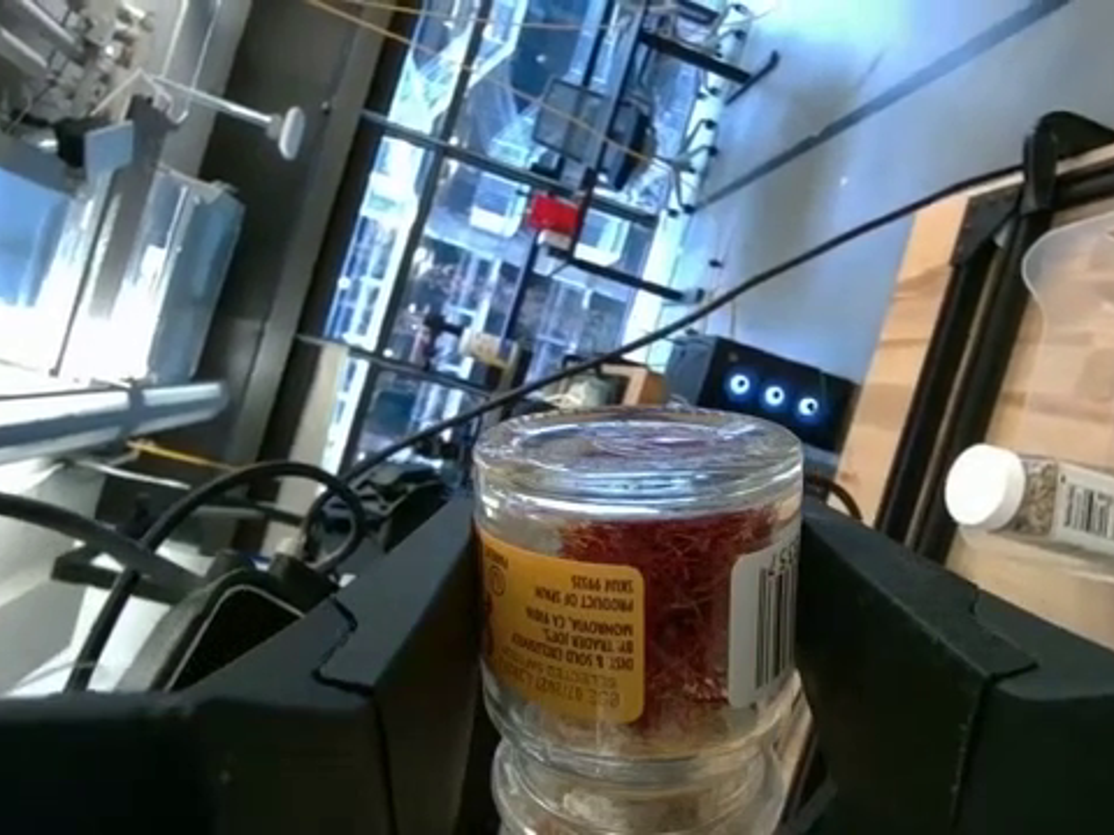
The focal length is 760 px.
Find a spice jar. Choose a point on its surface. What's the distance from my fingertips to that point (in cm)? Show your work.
Where the fingertips would meet: at (647, 541), depth ≈ 10.9 cm
Spice jar: at (1084, 513), depth ≈ 39.7 cm
Ahead = object depth − fingertip depth = 39.7 − 10.9 = 28.8 cm
Right of the fingertips ≈ 26.1 cm
Down from the fingertips ≈ 3.5 cm
Straight-line distance = √(ahead² + right² + down²) = √(28.8² + 26.1² + 3.5²) = 39.0 cm
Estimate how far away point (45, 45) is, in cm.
288.1
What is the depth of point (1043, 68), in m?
1.80
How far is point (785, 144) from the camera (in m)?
3.07
